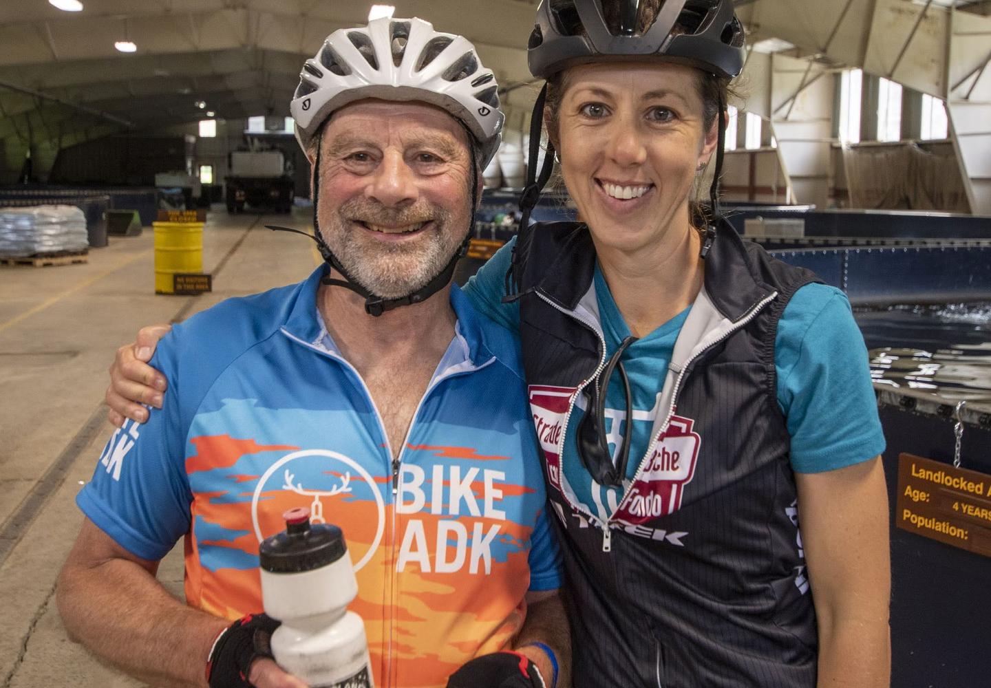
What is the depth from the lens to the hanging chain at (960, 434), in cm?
254.5
